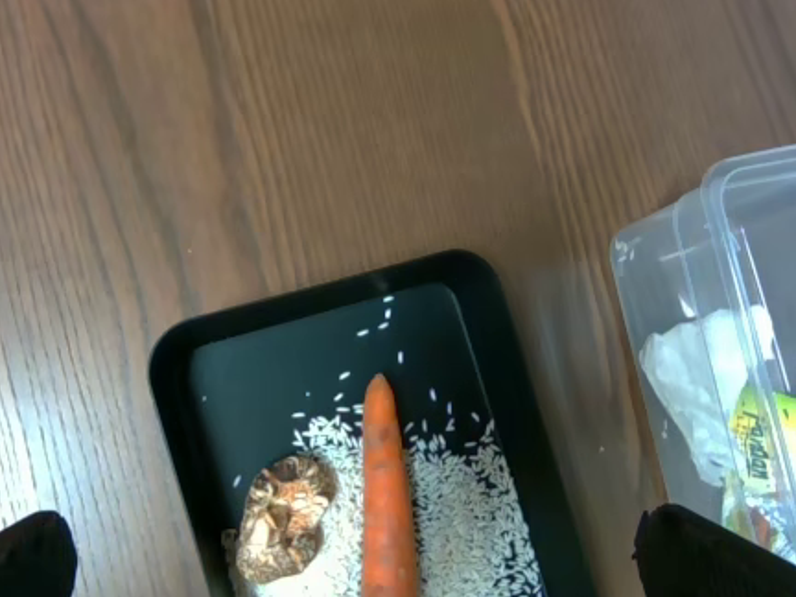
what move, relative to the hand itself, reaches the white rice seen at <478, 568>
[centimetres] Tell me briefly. Looks like 6.9 centimetres right, 19.9 centimetres down and 17.4 centimetres forward.
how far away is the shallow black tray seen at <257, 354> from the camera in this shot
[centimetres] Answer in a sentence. It's about 32.5 centimetres away.
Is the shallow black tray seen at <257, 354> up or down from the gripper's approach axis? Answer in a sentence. For pointing at the shallow black tray seen at <257, 354>, the required vertical shift in gripper coordinates is down.
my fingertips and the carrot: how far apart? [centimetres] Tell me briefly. About 22.5 centimetres straight-line.
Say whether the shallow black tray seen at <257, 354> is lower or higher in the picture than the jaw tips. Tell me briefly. The shallow black tray seen at <257, 354> is higher in the picture.
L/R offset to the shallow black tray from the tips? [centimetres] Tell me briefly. 5.4 centimetres left, more or less.
